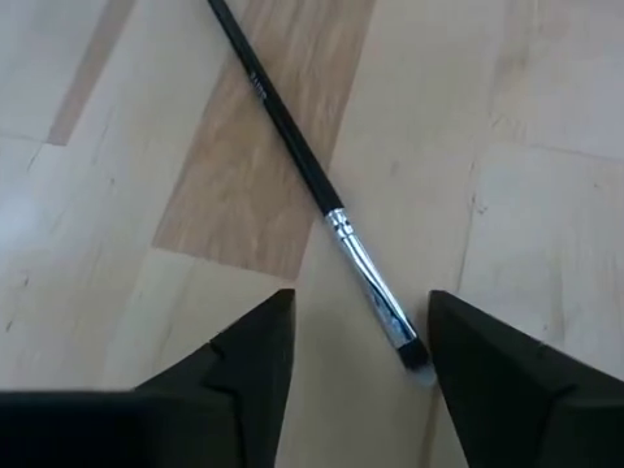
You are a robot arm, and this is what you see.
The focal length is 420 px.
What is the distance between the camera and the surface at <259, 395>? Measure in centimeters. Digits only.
7
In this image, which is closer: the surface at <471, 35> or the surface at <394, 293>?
surface at <394, 293>
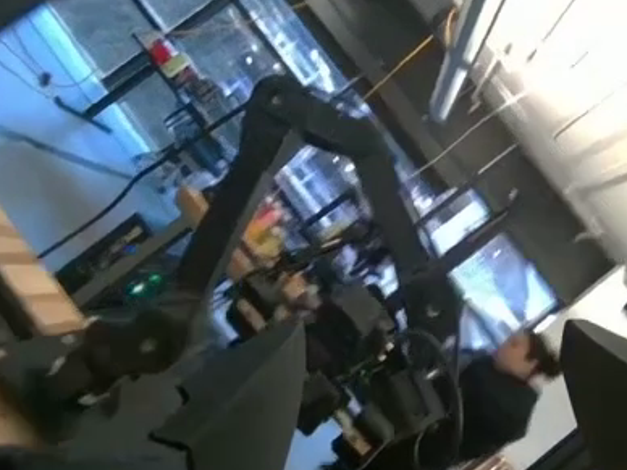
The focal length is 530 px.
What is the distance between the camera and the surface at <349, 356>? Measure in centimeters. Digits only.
43
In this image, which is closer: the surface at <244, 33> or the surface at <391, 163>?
surface at <391, 163>
